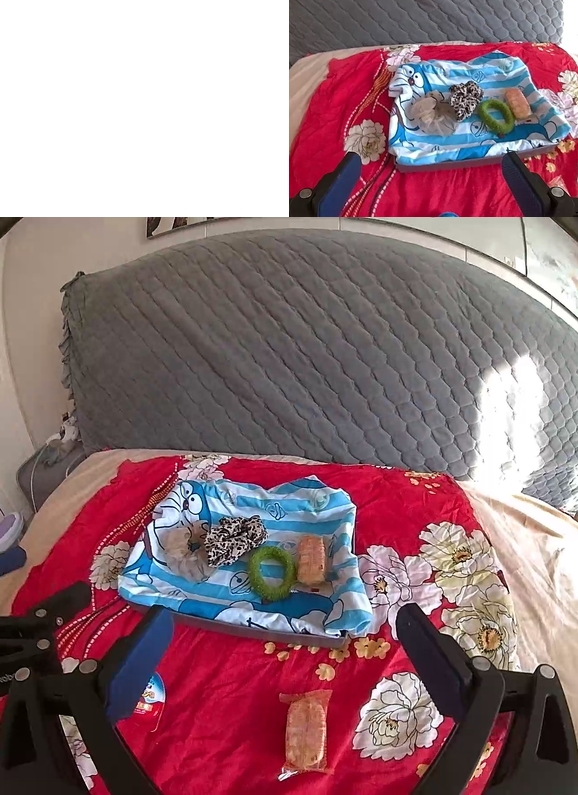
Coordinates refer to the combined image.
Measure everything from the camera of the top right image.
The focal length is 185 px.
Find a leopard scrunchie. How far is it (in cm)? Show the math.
Position in the image: (464, 96)
Endpoints: (460, 83), (473, 112)
Size in pixels = √((473 - 460)² + (112 - 83)²) = 32 px
Actual size ≈ 6.5 cm
Depth = focal length · actual size / size in pixels = 185 · 6.5 / 32 = 37.6 cm
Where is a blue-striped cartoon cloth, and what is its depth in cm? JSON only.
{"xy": [496, 76], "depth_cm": 42.6}
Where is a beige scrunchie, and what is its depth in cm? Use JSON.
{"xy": [435, 114], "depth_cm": 34.9}
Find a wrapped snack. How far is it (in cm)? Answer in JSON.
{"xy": [517, 102], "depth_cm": 36.1}
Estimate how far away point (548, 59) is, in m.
0.486
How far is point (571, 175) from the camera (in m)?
0.259
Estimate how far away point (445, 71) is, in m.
0.431
